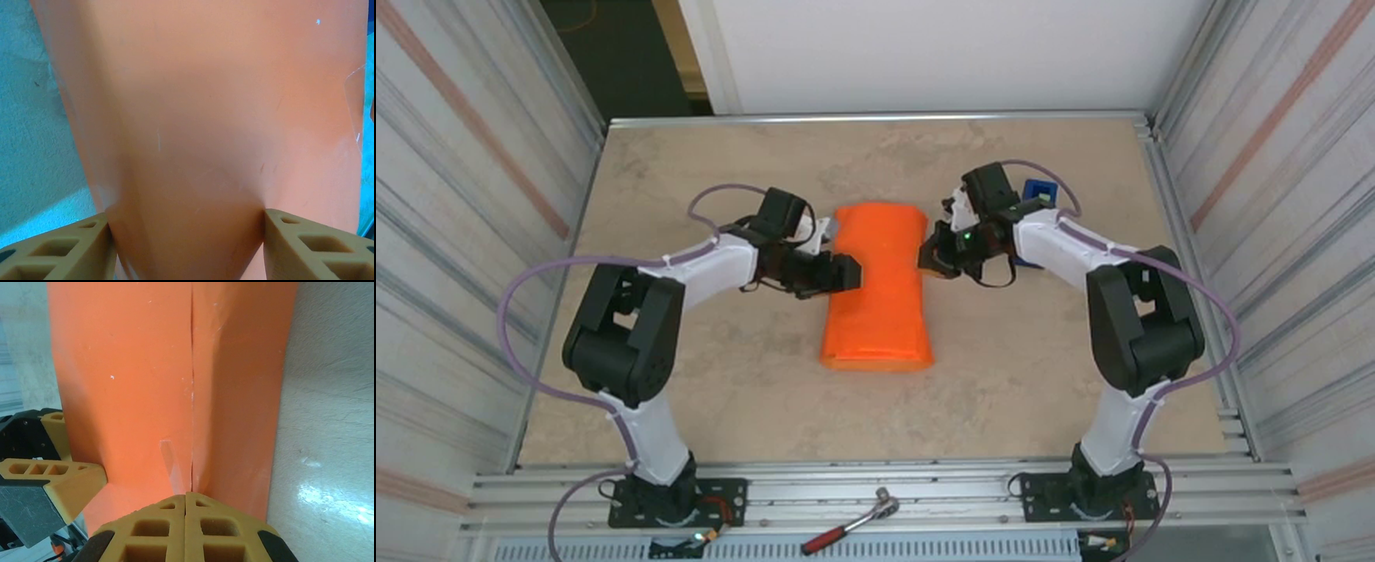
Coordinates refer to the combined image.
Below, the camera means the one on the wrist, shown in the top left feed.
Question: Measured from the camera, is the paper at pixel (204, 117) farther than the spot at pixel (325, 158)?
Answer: No.

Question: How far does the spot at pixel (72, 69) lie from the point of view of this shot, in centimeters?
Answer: 6.0cm.

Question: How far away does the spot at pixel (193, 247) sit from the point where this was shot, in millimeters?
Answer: 70mm.

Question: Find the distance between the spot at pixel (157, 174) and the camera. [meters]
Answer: 0.060m.

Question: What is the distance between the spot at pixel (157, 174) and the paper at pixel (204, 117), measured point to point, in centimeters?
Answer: 2.1cm.

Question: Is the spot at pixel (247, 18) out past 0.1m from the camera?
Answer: No.

